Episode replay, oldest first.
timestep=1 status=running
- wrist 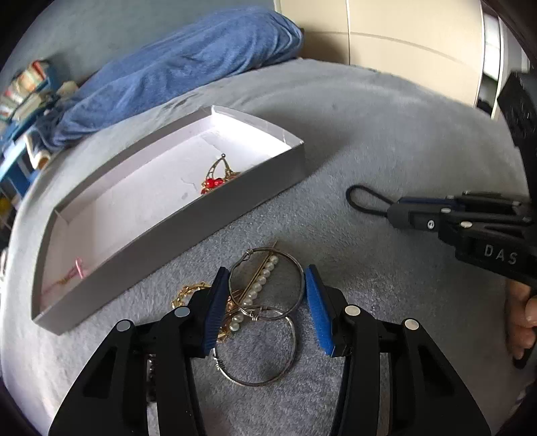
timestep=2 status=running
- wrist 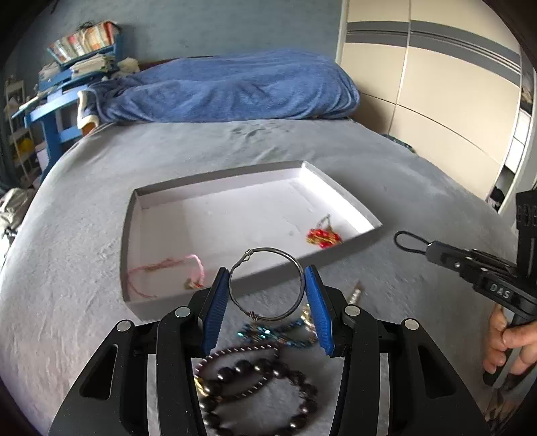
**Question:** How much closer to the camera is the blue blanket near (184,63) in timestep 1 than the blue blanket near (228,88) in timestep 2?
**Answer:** 5.4 inches

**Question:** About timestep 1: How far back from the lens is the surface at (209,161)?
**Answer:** 8.5 inches

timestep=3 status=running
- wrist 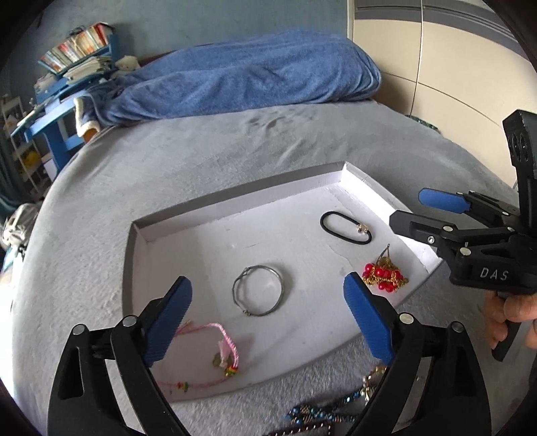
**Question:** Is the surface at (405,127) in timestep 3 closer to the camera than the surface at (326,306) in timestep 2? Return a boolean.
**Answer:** False

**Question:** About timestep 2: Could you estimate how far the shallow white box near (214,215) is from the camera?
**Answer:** 10.8 inches

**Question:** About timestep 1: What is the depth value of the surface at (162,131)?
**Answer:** 9.3 inches

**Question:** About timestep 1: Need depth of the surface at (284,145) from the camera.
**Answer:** 6.9 inches

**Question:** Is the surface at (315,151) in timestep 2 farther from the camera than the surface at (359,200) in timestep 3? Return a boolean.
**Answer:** True

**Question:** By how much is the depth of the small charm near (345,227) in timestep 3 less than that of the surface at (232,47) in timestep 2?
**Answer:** 37.5 inches

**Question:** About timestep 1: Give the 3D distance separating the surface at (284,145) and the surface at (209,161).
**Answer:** 3.5 inches

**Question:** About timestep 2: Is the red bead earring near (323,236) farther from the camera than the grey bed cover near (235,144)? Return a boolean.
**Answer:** False

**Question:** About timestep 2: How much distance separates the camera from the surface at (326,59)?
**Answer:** 34.1 inches

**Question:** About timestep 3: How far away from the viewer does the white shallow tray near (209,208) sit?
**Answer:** 9.0 inches

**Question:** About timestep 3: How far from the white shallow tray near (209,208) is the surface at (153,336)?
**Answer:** 7.0 inches

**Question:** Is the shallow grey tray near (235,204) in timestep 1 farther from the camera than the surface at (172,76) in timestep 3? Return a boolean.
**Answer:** False

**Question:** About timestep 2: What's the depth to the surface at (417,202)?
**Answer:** 14.2 inches

